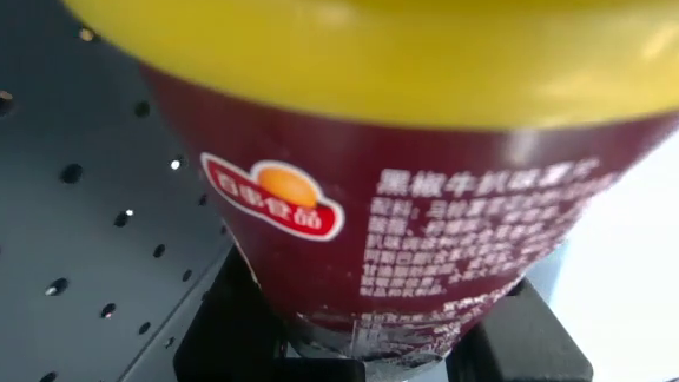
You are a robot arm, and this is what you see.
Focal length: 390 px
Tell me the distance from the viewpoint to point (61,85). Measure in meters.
0.082 meters
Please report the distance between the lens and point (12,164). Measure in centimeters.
8.0 centimeters
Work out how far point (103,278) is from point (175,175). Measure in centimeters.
3.9 centimeters
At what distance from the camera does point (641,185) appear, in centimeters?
25.9 centimeters
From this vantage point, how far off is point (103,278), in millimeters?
117 millimeters
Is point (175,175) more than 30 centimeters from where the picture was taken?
No
